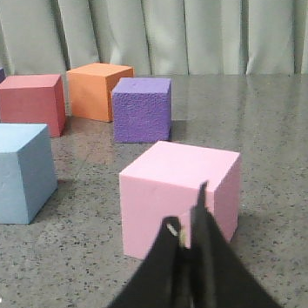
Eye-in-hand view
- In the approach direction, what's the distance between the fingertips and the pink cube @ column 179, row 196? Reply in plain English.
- Measured along the approach axis, the fingertips are short of the pink cube @ column 179, row 196 by 12.3 cm.
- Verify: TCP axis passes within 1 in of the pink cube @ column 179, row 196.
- No
